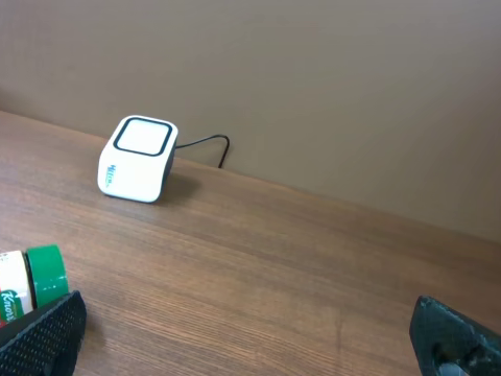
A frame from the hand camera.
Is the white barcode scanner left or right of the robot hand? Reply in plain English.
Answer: From what I can see, left.
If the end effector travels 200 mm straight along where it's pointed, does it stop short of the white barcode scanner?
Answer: yes
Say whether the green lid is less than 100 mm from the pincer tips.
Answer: no
